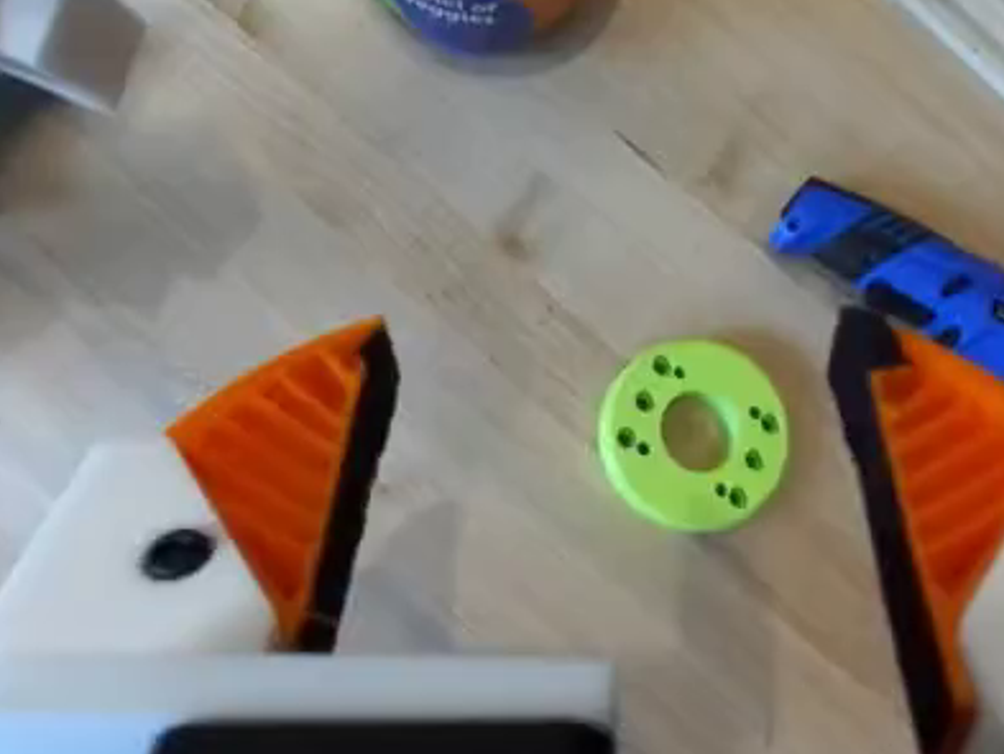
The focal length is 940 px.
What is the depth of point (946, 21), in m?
0.543
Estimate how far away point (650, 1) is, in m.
0.518
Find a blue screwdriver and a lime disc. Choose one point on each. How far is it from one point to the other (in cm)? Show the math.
Blue screwdriver: at (966, 307), depth: about 45.1 cm
Lime disc: at (693, 433), depth: about 44.0 cm
Offset across the image: about 14.5 cm
Depth offset = 45.1 - 44.0 = 1.1 cm
Total distance = sqrt(offset across the image^2 + depth offset^2) = sqrt(14.5^2 + 1.1^2) = 14.5 cm
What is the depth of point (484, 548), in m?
0.413
